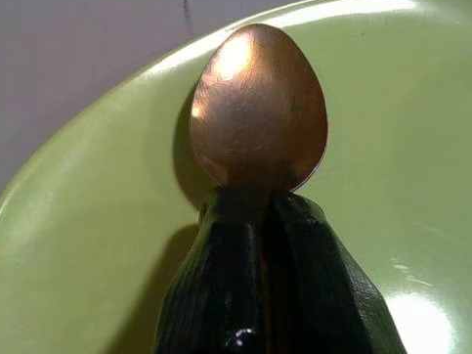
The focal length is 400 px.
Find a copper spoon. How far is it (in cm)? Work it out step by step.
Pixel: (257, 108)
Endpoints: (191, 100), (326, 114)
Span in pixels = sqrt((326 - 191)^2 + (114 - 100)^2) = 136 px
Physical span ≈ 4.0 cm
Distance = focal length * physical span / span in pixels = 400 * 4.0 / 136 = 11.8 cm
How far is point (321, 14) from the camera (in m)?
0.14
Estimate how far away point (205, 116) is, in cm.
11.5
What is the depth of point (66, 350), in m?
0.10
